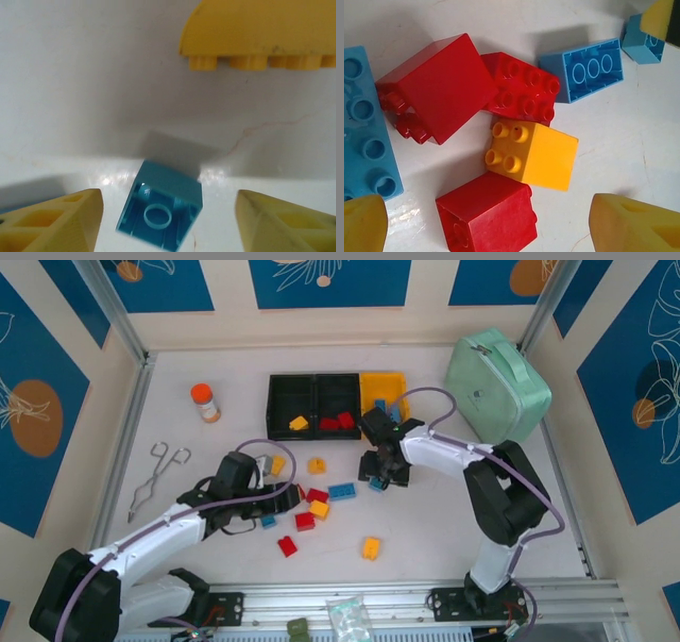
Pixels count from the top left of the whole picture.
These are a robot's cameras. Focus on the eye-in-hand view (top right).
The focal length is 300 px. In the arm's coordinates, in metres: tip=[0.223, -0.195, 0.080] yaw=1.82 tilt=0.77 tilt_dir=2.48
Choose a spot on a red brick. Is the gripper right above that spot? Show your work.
Red brick: at (486, 223)
Spot straight below the gripper: (407, 170)
Gap right in the picture ≈ 0.025 m
Gap up in the picture ≈ -0.023 m
Picture right, in the arm's axes = (cos(yaw), sin(yaw)) = (cos(1.82), sin(1.82)) = (-0.247, 0.969)
Picture up, in the arm's axes = (-sin(yaw), cos(yaw)) = (-0.969, -0.247)
Move = gap right × picture right + gap up × picture up = 0.025 × (-0.247, 0.969) + (-0.023) × (-0.969, -0.247) = (0.016, 0.030) m
Target = tip + move = (0.223, -0.195) + (0.016, 0.030) = (0.239, -0.165) m
Length of the move = √(0.016² + 0.030²) = 0.034 m
Lined up (within 0.02 m)? 0.034 ≥ 0.02, so no
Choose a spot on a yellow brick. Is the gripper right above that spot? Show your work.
Yellow brick: at (532, 156)
Spot straight below the gripper: (407, 170)
Gap right in the picture ≈ 0.054 m
Gap up in the picture ≈ 0.005 m
Picture right, in the arm's axes = (cos(yaw), sin(yaw)) = (cos(1.82), sin(1.82)) = (-0.247, 0.969)
Picture up, in the arm's axes = (-sin(yaw), cos(yaw)) = (-0.969, -0.247)
Move = gap right × picture right + gap up × picture up = 0.054 × (-0.247, 0.969) + 0.005 × (-0.969, -0.247) = (-0.018, 0.051) m
Target = tip + move = (0.223, -0.195) + (-0.018, 0.051) = (0.205, -0.144) m
Length of the move = √((-0.018)² + 0.051²) = 0.054 m
Lined up (within 0.02 m)? 0.054 ≥ 0.02, so no
